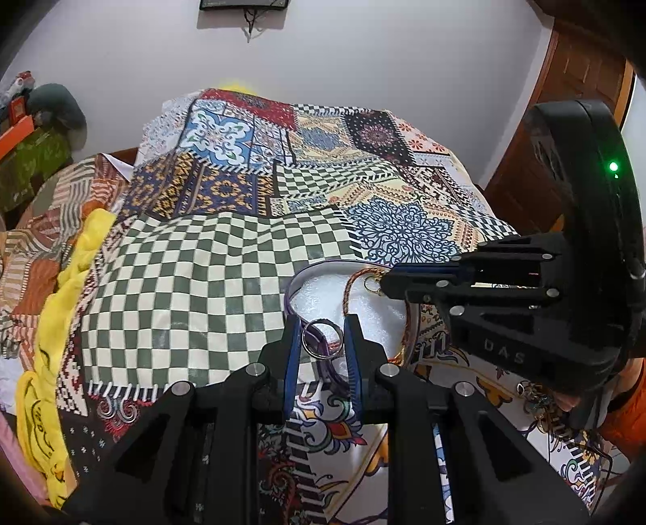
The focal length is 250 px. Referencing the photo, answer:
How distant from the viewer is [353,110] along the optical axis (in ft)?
2.089

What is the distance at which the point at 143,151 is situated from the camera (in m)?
0.323

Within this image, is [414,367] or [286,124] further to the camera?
[286,124]

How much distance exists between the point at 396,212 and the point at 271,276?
0.169 meters

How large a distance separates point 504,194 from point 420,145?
162.8 centimetres

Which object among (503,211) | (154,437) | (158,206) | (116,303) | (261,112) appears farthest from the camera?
(503,211)

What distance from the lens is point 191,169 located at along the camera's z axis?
28.8 cm

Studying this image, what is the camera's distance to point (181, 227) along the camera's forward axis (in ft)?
0.716

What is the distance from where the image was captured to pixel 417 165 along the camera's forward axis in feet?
1.811

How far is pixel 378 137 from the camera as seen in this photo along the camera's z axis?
591 millimetres

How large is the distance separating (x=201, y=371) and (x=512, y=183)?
2221 mm

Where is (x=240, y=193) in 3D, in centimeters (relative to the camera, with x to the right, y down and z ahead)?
(-11.2, -8.9, 31.1)

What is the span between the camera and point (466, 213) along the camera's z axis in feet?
1.126

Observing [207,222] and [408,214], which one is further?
[408,214]

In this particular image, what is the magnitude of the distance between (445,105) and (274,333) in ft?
5.677

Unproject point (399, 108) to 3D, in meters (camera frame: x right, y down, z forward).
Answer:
(0.458, -0.919, 1.248)

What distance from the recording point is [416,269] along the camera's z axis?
0.504 ft
